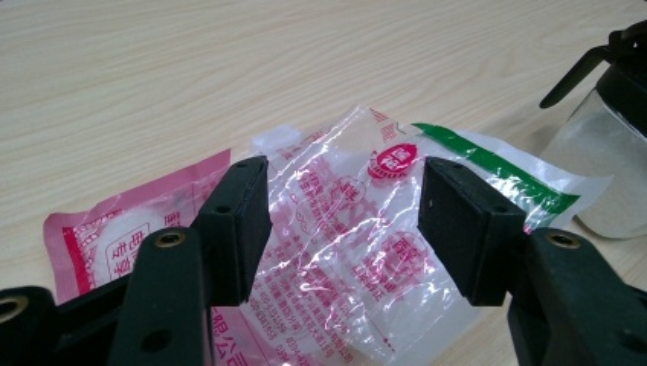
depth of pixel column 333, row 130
6.8 inches, roughly.
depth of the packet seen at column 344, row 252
Estimated at 6.1 inches.
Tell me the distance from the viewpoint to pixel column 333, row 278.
Close to 5.9 inches.
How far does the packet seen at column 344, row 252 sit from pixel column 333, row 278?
It's about 0.5 inches.
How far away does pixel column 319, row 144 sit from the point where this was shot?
Roughly 6.7 inches from the viewpoint.
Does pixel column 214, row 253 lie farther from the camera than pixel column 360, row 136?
no
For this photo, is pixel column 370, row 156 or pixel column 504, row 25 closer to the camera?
The nearer one is pixel column 370, row 156.
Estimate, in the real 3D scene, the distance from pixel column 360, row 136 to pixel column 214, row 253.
That's roughly 4.7 inches.
